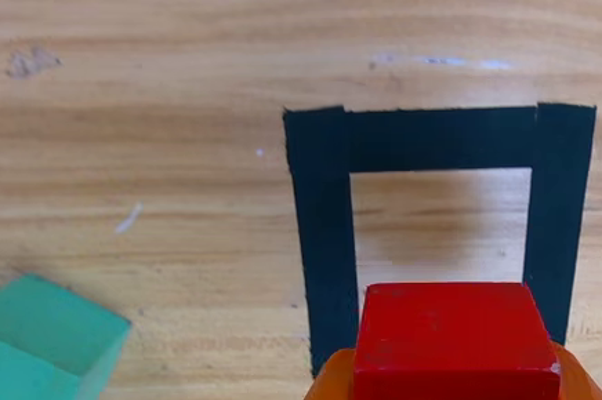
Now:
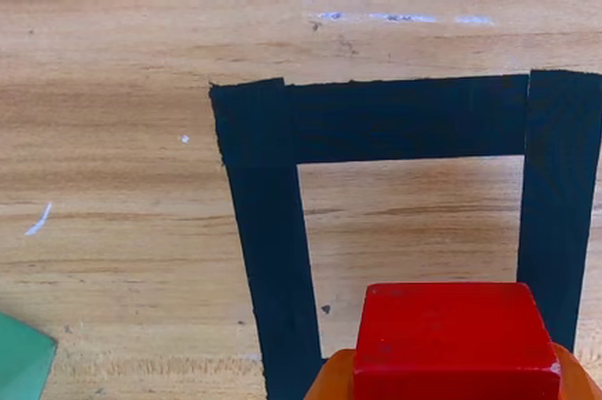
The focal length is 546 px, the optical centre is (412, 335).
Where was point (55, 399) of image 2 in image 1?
[124, 375]
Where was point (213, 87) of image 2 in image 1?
[286, 112]
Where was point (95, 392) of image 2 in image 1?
[160, 368]
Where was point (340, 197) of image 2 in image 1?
[383, 201]
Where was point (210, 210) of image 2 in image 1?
[275, 210]
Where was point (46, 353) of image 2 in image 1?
[120, 334]
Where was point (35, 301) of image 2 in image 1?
[116, 288]
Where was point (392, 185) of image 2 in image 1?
[426, 191]
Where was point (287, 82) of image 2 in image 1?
[347, 109]
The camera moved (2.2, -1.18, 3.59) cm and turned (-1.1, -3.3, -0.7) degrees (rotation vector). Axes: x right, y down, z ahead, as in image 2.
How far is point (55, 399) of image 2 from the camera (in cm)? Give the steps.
In image 1: (124, 375)
Lens distortion: small
Corrected for the turn = (124, 375) rotated by (1.1, 3.3, 0.7) degrees = (163, 360)
Shift in x = 163 - 55 = 108 px
Pixels from centre = 163 - 412 = -249 px
Depth = (focal length * move right - pixels from centre * move ahead) / shift = (546 * 2.2 - (-249) * 3.59) / 108 = (1201.2 - (-893.91)) / 108 = 2095.11 / 108 = 19.4 cm
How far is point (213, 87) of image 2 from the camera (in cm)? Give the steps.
In image 1: (286, 112)
Lens distortion: small
Corrected for the turn = (286, 112) rotated by (1.1, 3.3, 0.7) degrees = (321, 101)
Shift in x = 321 - 213 = 108 px
Pixels from centre = 321 - 412 = -91 px
Depth = (focal length * move right - pixels from centre * move ahead) / shift = (546 * 2.2 - (-91) * 3.59) / 108 = (1201.2 - (-326.69)) / 108 = 1527.89 / 108 = 14.1 cm
